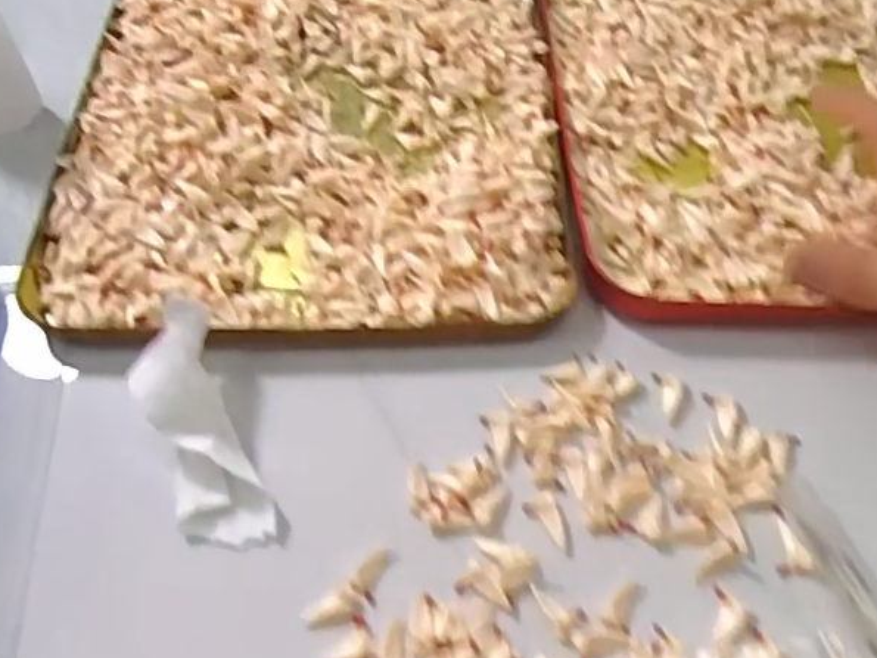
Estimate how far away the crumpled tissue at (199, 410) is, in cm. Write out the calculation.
Edge pixels: (169, 298), (256, 544)
Real size ~ 8.3 cm
Size in pixels = sqrt((256 - 169)**2 + (544 - 298)**2) = 261 px
Focal length ~ 820 px
Distance from the camera = focal length * real size / size in pixels = 820 * 8.3 / 261 = 26.1 cm
